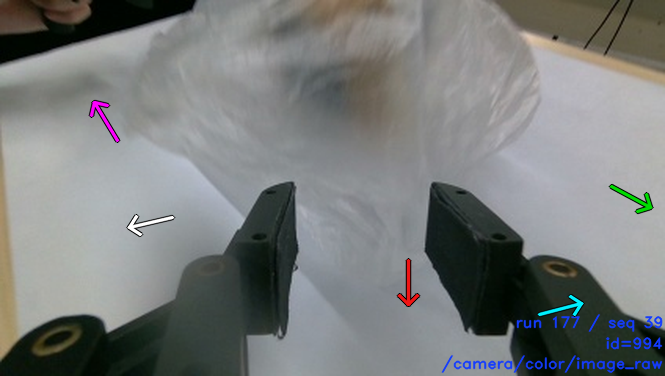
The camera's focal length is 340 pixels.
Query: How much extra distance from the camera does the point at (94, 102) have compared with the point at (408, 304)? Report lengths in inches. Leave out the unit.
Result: 6.7
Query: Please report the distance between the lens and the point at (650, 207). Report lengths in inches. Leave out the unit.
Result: 8.6
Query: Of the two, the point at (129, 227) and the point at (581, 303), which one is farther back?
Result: point at (129, 227)
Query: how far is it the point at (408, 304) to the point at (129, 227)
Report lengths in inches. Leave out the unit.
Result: 7.6
